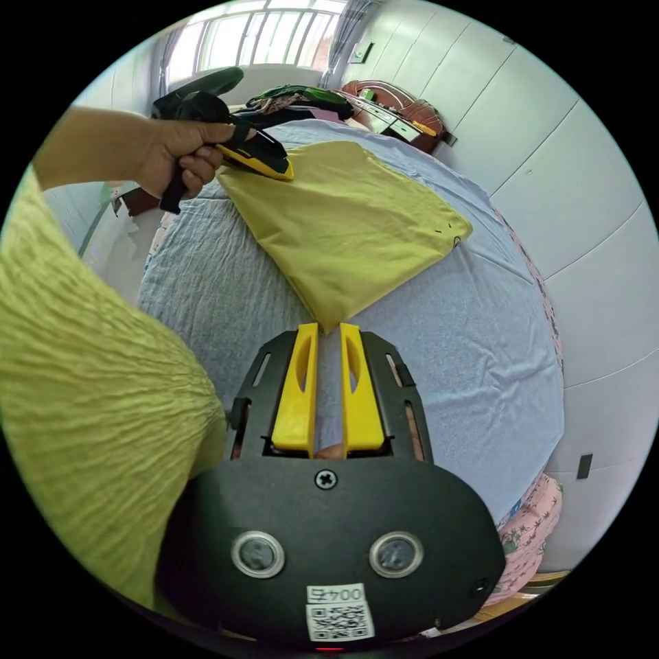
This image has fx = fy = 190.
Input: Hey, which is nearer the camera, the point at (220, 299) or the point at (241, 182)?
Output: point at (220, 299)
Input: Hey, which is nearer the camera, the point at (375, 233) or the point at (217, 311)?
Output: point at (217, 311)
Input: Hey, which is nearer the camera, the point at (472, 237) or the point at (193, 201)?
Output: point at (193, 201)
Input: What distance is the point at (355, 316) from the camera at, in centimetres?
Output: 23.6
